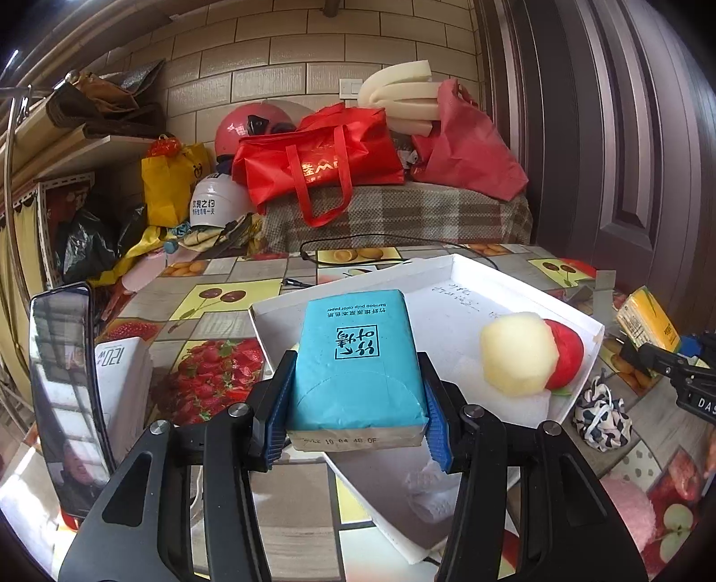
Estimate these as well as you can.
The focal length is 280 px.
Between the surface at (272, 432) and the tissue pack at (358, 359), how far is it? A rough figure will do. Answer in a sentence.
From the tissue pack at (358, 359) to the surface at (272, 432) it is 5 cm.
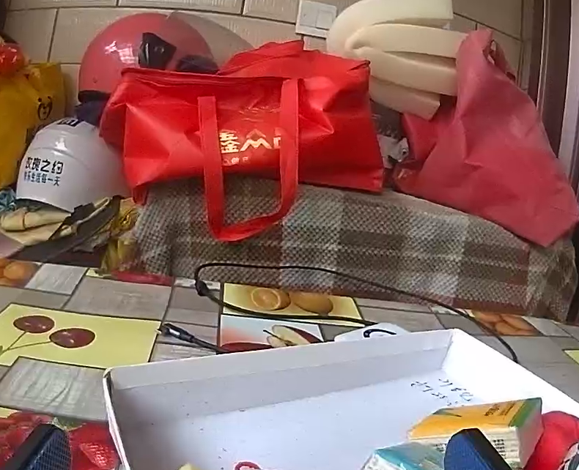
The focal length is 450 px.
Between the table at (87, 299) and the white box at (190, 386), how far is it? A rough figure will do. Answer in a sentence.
From the white box at (190, 386) to the table at (87, 299) it is 23 cm.
